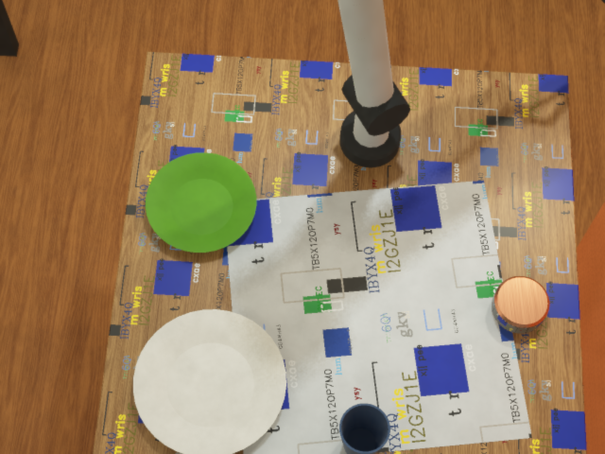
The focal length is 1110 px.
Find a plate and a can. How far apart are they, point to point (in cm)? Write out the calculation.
Plate: pixel (209, 382), depth ≈ 167.6 cm
Can: pixel (520, 305), depth ≈ 170.3 cm
Offset across the image ≈ 48.7 cm
Depth offset = 170.3 − 167.6 = 2.7 cm
Distance = √(offset across the image² + depth offset²) = √(48.7² + 2.7²) = 48.8 cm
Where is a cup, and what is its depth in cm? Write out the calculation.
Position in the image: (364, 428)
Opposite edges: (339, 428), (389, 428)
Span in pixels = 389 − 339 = 50 px
Real span ≈ 7.3 cm
Depth = focal length × real span ÷ span in pixels = 1110 × 7.3 ÷ 50 = 162.1 cm
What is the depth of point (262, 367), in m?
1.681
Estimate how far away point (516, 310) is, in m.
1.699
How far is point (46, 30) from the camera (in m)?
3.022
